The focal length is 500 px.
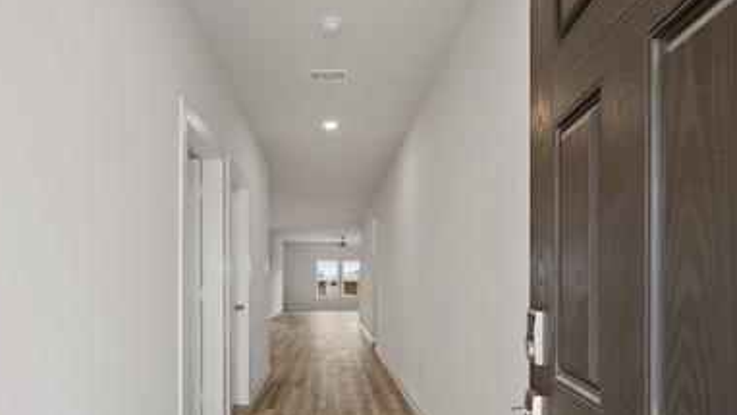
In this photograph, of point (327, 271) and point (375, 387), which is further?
point (327, 271)

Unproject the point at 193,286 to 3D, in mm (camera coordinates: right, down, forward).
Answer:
(-1143, 522, 3163)

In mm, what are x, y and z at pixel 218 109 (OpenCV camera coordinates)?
(-1010, -640, 3390)

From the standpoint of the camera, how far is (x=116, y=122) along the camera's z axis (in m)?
1.77

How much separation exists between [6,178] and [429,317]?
3.05m

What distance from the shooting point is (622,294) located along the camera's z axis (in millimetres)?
726

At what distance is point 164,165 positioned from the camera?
2.25 metres

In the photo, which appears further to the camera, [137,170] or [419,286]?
[419,286]

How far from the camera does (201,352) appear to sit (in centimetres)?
333

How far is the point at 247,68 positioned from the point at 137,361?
7.53 ft

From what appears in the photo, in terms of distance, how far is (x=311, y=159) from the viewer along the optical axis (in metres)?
6.21

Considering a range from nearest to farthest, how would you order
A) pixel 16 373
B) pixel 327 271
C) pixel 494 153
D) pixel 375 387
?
pixel 16 373, pixel 494 153, pixel 375 387, pixel 327 271

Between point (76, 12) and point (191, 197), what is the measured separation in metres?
2.01

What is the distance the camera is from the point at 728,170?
55cm

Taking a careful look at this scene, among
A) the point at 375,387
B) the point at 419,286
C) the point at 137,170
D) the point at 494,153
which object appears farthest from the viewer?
the point at 375,387

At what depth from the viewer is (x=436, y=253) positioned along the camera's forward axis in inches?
140

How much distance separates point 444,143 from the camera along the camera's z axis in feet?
11.3

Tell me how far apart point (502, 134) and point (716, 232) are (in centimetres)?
174

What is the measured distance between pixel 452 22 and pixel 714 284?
269cm

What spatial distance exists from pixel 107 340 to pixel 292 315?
12972mm

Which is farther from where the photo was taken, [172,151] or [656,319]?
[172,151]

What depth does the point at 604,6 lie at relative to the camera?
835 millimetres

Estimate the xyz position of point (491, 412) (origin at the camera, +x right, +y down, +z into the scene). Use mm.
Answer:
(551, 937, 2228)
